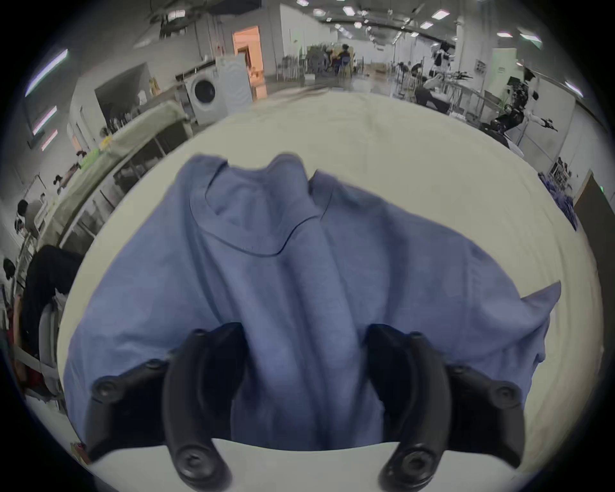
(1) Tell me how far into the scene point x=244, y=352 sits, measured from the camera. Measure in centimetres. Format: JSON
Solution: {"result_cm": 11.9}
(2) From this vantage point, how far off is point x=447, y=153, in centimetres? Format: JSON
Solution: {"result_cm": 25.0}
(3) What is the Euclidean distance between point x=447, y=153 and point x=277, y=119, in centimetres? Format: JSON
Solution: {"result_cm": 36.4}
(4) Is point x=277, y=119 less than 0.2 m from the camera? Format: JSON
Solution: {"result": false}
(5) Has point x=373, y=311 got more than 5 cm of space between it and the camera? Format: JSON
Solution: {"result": true}
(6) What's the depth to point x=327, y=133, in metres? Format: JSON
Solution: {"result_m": 0.279}
